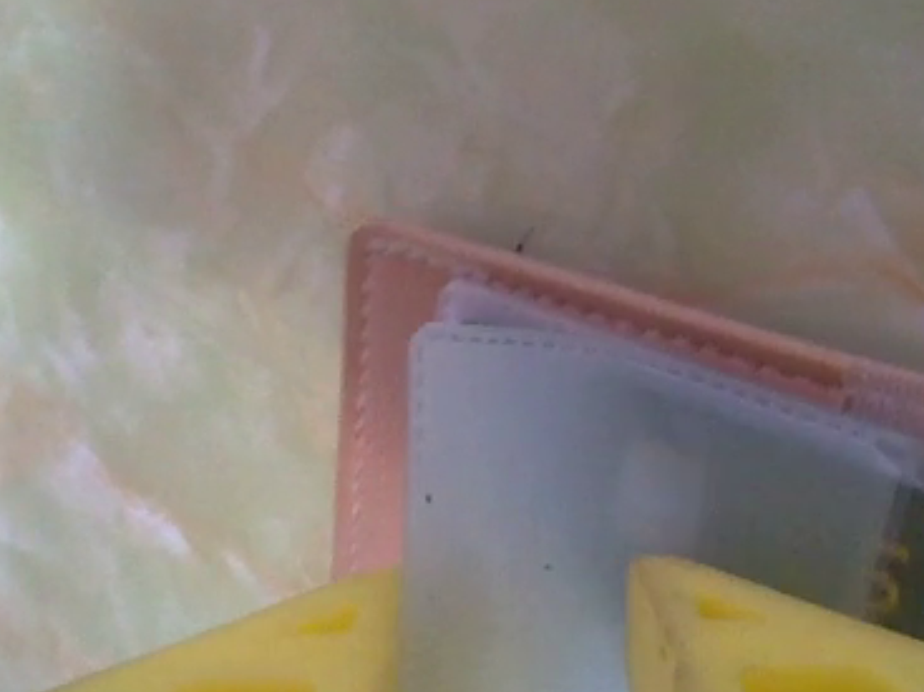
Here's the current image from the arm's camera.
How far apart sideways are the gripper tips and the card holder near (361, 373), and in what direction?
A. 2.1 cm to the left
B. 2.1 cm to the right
A.
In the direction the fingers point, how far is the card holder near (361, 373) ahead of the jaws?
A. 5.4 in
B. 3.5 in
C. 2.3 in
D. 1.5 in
D.
